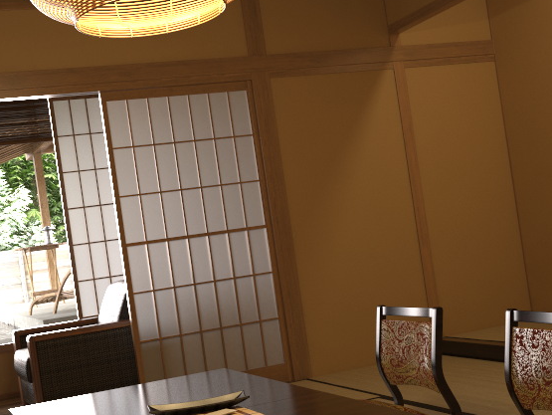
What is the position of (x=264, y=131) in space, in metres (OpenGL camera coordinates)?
(-0.08, 0.48, -5.66)

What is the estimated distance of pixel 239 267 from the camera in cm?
910

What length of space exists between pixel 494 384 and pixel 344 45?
246 cm

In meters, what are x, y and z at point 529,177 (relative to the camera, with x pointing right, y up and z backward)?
(1.73, 0.20, -6.25)

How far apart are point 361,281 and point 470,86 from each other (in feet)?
5.32

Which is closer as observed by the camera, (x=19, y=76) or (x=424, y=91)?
(x=19, y=76)

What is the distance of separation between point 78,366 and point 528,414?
303cm

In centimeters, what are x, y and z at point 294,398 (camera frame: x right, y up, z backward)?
(7, -67, -308)

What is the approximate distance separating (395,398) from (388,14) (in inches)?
116

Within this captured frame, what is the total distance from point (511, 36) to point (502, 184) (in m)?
1.02

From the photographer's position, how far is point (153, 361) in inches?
314

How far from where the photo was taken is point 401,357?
3946mm

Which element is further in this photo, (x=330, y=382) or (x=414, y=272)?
(x=414, y=272)

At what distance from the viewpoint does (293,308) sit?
5.63m

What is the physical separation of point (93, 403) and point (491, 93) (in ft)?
13.1

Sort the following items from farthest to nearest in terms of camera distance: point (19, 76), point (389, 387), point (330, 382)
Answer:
point (330, 382) → point (19, 76) → point (389, 387)

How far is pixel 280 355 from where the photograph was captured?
916 centimetres

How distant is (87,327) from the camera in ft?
17.9

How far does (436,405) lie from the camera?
4.35 m

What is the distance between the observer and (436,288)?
19.9ft

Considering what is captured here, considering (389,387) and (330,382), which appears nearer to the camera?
(389,387)

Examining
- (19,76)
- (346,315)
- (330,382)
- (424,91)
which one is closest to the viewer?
(19,76)

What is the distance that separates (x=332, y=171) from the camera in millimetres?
5843
